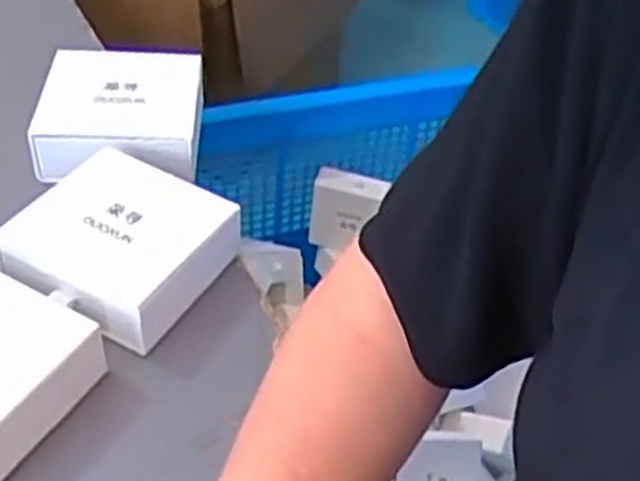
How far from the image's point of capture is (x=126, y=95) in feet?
1.803

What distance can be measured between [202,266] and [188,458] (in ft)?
0.339

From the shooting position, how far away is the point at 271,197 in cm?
106.4

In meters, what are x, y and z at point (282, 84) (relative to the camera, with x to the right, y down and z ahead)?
(-0.071, -0.297, 1.715)

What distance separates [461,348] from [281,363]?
0.249 feet

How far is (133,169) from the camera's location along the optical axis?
1.639ft

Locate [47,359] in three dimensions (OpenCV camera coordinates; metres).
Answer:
(-0.122, 0.053, 0.408)

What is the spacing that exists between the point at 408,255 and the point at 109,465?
171mm

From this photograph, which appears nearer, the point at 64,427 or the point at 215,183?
the point at 64,427

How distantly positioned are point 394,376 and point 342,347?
0.024m

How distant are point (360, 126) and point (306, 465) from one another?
29.64 inches

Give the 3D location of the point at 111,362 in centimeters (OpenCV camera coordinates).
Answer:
(-10.3, 6.0, 44.9)

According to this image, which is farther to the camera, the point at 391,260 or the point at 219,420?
the point at 219,420

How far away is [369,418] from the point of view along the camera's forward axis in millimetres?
343

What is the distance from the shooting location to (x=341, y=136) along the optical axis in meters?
1.038

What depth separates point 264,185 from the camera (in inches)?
41.21

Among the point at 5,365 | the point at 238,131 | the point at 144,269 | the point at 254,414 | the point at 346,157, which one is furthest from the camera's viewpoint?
the point at 346,157

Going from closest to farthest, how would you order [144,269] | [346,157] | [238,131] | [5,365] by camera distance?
[5,365]
[144,269]
[238,131]
[346,157]

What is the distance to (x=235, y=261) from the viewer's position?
0.505m

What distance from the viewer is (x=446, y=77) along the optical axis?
1075 millimetres

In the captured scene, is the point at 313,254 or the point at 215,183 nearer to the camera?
the point at 215,183

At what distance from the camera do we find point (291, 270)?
1031 mm

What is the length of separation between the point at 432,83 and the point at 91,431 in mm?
740
